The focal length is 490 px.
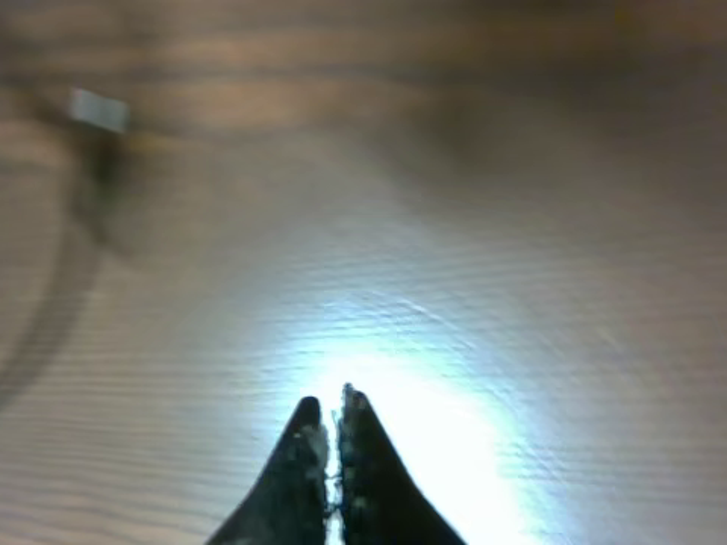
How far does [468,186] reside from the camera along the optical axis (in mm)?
161

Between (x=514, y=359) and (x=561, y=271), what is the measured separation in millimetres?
33

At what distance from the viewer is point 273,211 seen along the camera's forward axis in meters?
0.174

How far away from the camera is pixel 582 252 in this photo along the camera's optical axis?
160 millimetres

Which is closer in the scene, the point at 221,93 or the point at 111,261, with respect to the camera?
the point at 221,93

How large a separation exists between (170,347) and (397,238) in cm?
10.1

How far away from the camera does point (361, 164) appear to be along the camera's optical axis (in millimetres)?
165

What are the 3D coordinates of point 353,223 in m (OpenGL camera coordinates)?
(-0.004, 0.017, -0.170)

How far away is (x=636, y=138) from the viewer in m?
0.151

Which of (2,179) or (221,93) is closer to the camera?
(221,93)

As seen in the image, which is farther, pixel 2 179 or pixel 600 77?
pixel 2 179

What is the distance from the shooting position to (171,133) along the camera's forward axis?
0.174 metres

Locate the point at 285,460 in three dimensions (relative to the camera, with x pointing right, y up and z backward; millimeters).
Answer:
(-11, -27, -69)

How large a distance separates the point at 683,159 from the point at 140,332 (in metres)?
0.197

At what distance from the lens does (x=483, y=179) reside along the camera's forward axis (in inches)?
6.30

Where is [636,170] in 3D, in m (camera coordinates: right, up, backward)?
(0.081, 0.030, -0.153)

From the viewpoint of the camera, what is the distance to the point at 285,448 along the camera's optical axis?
7.2 centimetres

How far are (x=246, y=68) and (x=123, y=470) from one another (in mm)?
177

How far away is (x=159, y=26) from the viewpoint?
0.167m

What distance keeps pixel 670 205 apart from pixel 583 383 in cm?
6.1

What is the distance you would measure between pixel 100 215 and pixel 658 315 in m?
0.200
